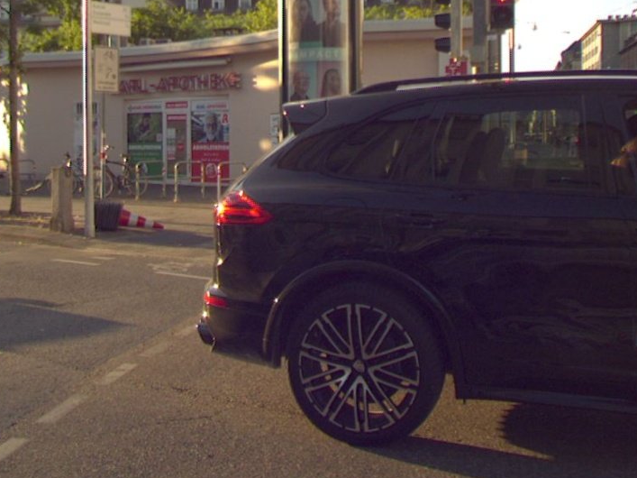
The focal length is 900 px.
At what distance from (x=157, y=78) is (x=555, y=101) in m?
23.1

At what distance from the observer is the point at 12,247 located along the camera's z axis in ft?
42.4

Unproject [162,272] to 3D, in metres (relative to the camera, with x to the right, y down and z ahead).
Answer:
(-1.80, 0.37, 10.33)

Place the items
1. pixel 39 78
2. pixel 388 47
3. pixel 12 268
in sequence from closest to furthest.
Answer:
1. pixel 12 268
2. pixel 388 47
3. pixel 39 78

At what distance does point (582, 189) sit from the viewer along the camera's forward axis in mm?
4000

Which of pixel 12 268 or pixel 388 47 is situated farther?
pixel 388 47

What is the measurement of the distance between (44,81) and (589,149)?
84.7 feet

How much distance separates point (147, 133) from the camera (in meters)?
26.5

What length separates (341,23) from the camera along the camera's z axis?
14823 mm

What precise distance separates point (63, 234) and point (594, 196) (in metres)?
11.0

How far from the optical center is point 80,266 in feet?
34.5

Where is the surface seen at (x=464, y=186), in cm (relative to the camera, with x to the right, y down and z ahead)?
(64, -23, 406)

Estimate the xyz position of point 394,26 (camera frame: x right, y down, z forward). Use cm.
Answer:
(174, -479, 2076)

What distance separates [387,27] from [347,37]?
6.16 metres

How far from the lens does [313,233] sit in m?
4.25

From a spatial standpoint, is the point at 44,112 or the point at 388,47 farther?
the point at 44,112

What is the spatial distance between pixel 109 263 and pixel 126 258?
911 mm

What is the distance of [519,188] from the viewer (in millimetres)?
4019

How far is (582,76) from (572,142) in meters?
0.30

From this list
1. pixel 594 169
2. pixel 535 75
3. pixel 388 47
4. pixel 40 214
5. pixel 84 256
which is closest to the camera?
pixel 535 75

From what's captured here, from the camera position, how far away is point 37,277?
962 cm

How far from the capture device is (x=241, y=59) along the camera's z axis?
78.4 feet
